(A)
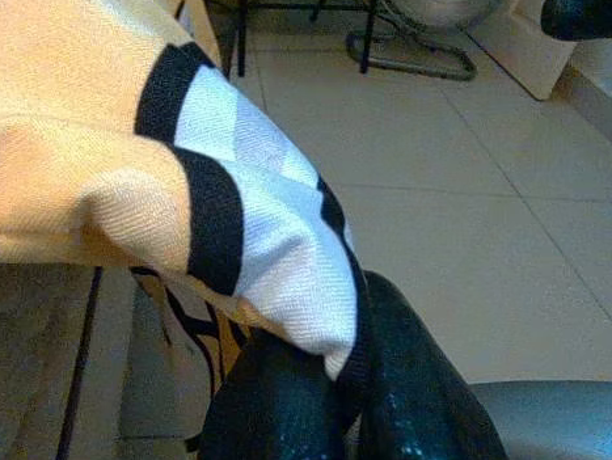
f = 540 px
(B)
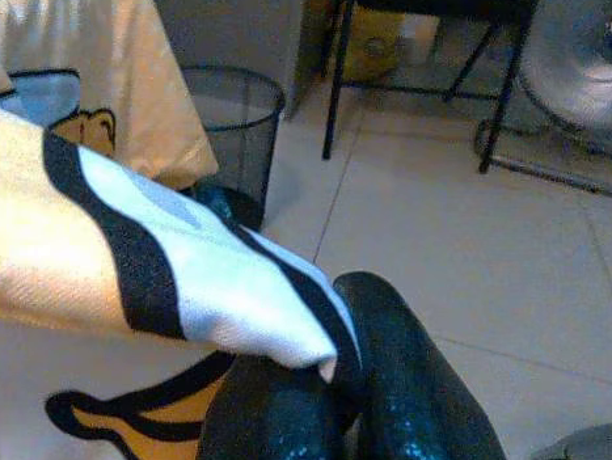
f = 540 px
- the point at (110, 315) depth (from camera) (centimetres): 6.0
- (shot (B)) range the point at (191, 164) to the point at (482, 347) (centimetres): 52.5
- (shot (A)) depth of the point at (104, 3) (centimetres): 8.6
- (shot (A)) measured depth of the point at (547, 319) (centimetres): 89.5
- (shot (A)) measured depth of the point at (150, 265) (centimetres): 6.5
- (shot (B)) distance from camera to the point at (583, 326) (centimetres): 90.3
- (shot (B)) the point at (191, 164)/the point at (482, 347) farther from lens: point at (482, 347)
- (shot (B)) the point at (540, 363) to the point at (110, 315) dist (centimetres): 88.5
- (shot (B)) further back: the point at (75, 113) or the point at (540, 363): point at (540, 363)
